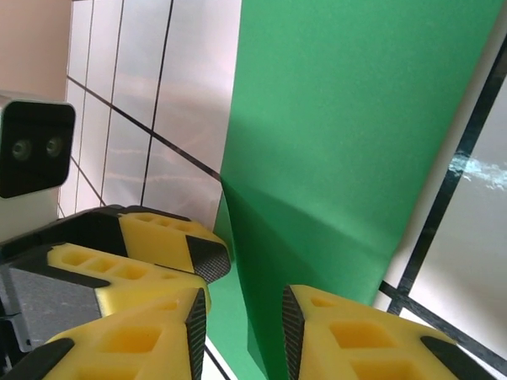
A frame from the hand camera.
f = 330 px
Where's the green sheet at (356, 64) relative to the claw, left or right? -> Right
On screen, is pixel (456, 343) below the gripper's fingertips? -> Yes
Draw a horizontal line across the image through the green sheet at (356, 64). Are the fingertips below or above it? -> Below
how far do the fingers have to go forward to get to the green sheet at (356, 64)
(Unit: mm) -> Roughly 55 mm
